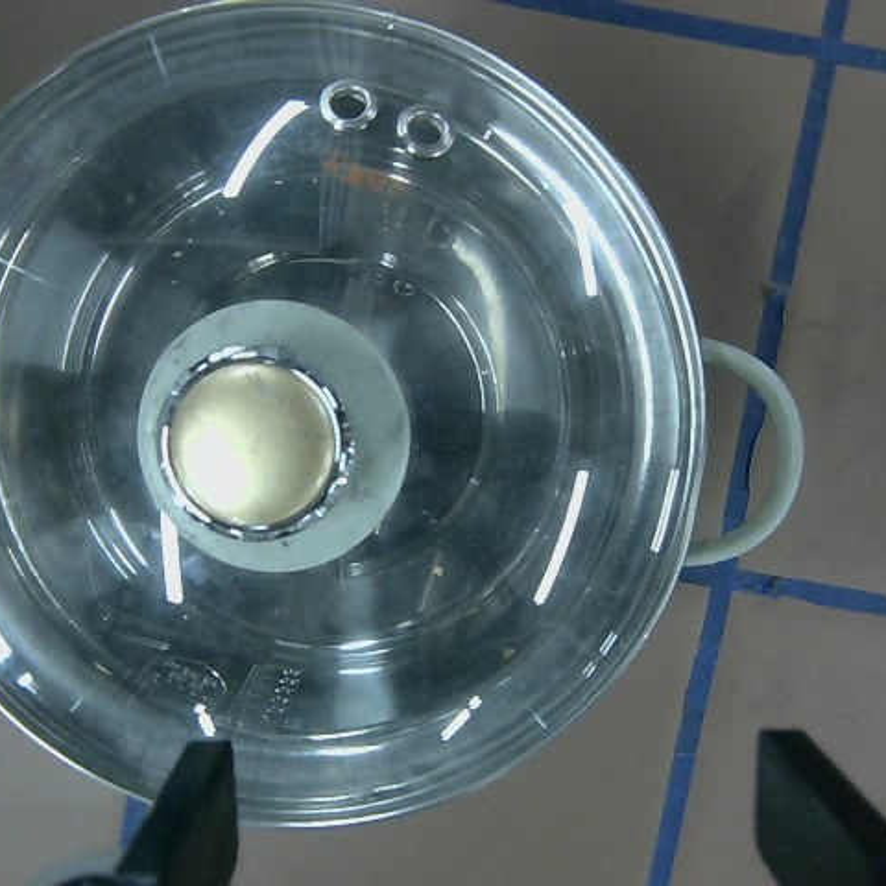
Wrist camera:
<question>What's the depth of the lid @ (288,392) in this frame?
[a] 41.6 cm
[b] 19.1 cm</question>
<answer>[b] 19.1 cm</answer>
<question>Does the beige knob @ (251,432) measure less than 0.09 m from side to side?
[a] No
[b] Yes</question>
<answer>[b] Yes</answer>
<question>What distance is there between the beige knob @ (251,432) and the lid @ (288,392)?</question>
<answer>1.2 cm.</answer>
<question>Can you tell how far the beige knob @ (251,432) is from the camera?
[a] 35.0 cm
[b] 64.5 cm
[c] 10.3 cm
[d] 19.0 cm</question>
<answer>[d] 19.0 cm</answer>
